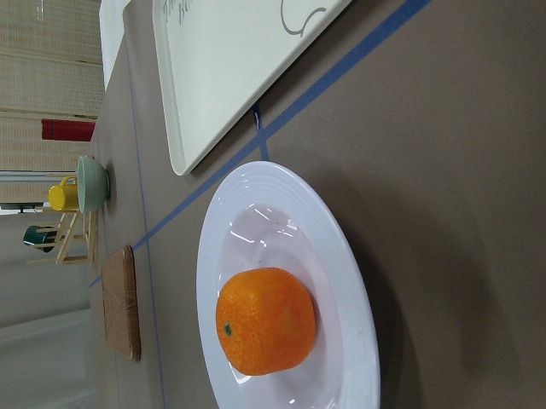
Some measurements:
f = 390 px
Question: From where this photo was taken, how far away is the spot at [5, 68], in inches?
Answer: 73.7

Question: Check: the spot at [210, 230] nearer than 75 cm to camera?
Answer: Yes.

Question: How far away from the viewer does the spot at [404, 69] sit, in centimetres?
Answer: 20.3

